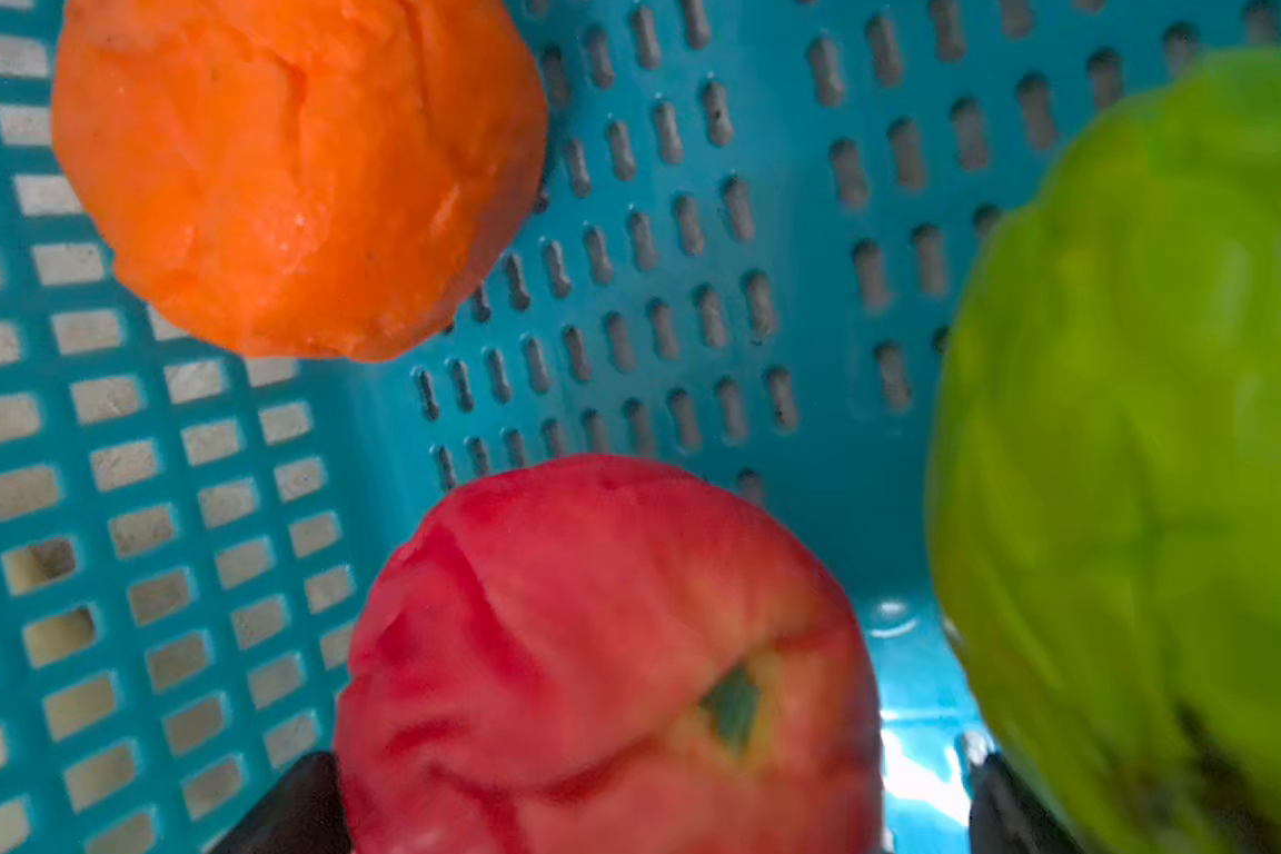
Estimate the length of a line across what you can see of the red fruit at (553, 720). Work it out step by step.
Real span ≈ 6.1 cm
Opposite edges: (337, 720), (879, 720)
Span in pixels = 879 − 337 = 542 px
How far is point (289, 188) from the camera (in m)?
0.10
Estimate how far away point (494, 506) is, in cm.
8.8
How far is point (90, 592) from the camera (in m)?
0.12
